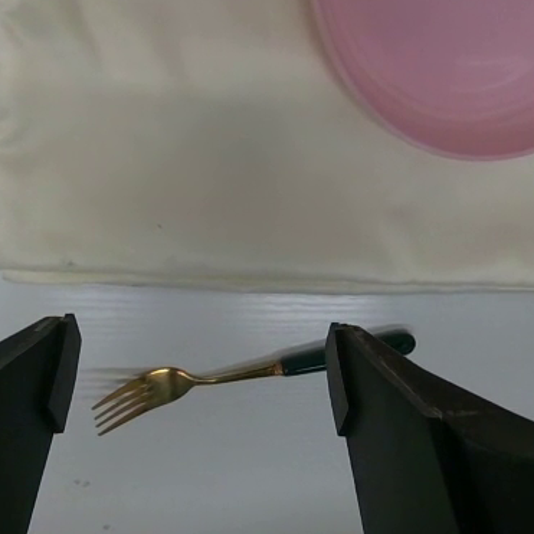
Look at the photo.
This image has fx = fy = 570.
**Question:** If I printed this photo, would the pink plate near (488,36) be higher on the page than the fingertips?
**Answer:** yes

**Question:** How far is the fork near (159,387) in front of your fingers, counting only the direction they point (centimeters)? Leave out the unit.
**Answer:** 7.0

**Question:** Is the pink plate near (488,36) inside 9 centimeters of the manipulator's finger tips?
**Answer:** no

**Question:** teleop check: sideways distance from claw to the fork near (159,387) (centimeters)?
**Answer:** 3.0 left

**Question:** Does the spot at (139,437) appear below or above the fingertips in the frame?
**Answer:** below

